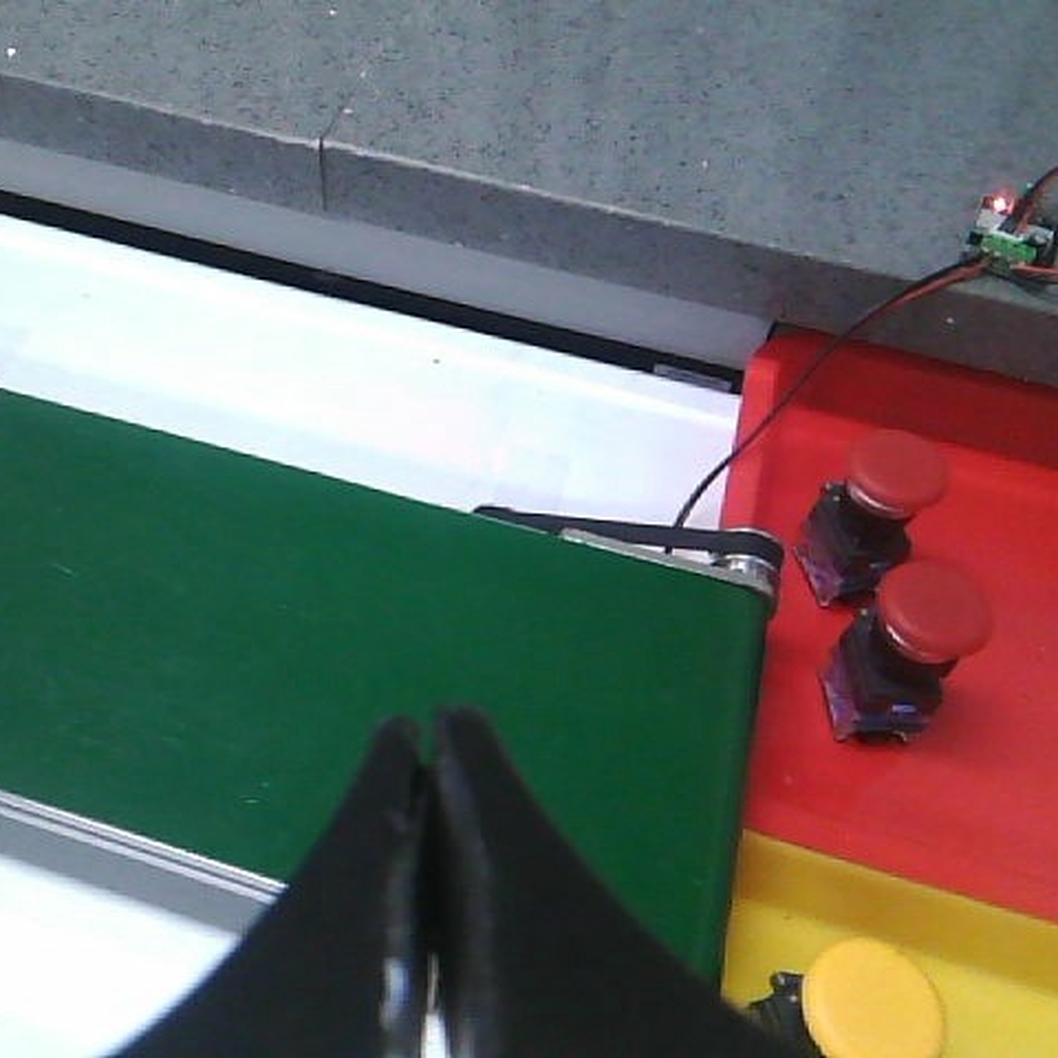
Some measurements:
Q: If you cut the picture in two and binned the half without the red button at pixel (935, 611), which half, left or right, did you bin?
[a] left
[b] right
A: [a] left
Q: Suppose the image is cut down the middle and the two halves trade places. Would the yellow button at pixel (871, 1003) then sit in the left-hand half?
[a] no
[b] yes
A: [b] yes
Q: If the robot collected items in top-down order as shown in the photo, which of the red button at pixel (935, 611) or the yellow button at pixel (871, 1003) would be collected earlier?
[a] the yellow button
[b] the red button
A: [b] the red button
